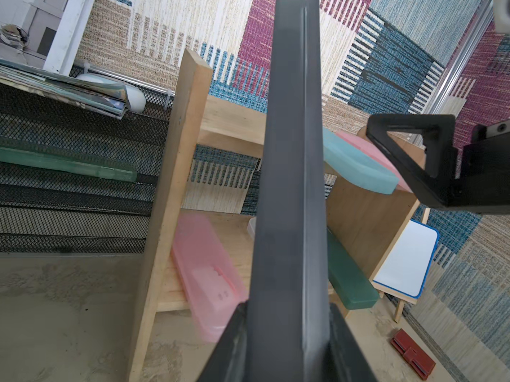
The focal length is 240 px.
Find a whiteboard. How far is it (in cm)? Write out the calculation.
Position in the image: (401, 274)
Opposite edges: (395, 289), (422, 224)
Size in pixels = √((422 - 395)² + (289 - 224)²) = 70 px
Actual size ≈ 20.2 cm
Distance = focal length · actual size / size in pixels = 240 · 20.2 / 70 = 69.3 cm
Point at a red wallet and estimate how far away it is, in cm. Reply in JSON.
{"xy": [423, 364], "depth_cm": 62.1}
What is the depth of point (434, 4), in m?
0.667
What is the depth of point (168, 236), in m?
0.258
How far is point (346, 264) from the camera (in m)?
0.478
